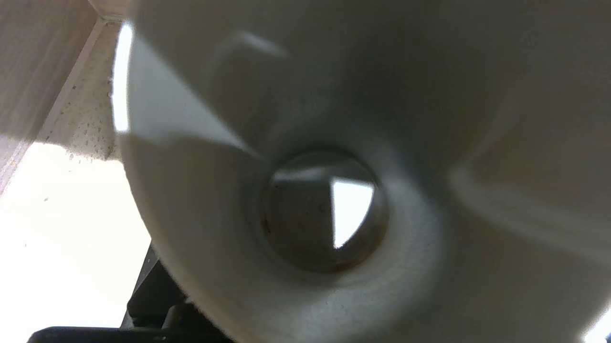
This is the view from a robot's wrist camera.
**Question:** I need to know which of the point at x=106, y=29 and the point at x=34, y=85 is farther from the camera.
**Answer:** The point at x=106, y=29

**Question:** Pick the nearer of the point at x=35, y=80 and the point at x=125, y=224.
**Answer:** The point at x=35, y=80

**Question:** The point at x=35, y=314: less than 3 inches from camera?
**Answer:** Nope

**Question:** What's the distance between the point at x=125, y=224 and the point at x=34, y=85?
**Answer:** Approximately 3.9 inches

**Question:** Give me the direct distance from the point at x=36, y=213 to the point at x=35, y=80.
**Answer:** Approximately 3.1 inches

